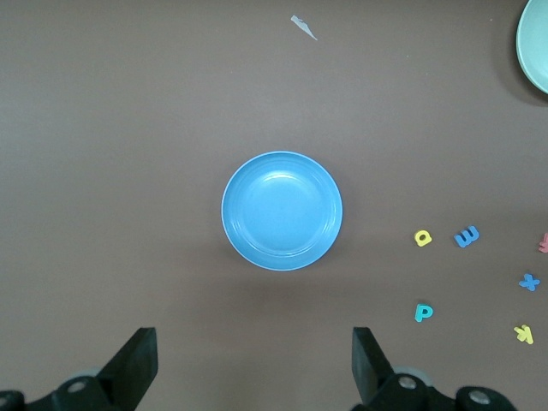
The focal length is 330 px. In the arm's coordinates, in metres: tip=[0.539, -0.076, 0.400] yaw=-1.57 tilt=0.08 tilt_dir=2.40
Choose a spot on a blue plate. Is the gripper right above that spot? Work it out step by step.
Blue plate: pixel (282, 205)
Going straight down, the gripper lands at: (283, 211)
Gap right in the picture ≈ 0.000 m
Gap up in the picture ≈ 0.011 m
Picture right, in the arm's axes = (cos(yaw), sin(yaw)) = (cos(-1.57), sin(-1.57)) = (0.001, -1.000)
Picture up, in the arm's axes = (-sin(yaw), cos(yaw)) = (1.000, 0.001)
Move = gap right × picture right + gap up × picture up = 0.000 × (0.001, -1.000) + 0.011 × (1.000, 0.001) = (0.011, 0.000) m
Goal = tip + move = (0.539, -0.076) + (0.011, 0.000) = (0.550, -0.076) m
Length of the move = √(0.011² + 0.000²) = 0.011 m
Lined up (within 0.02 m)? 0.011 < 0.02, so yes
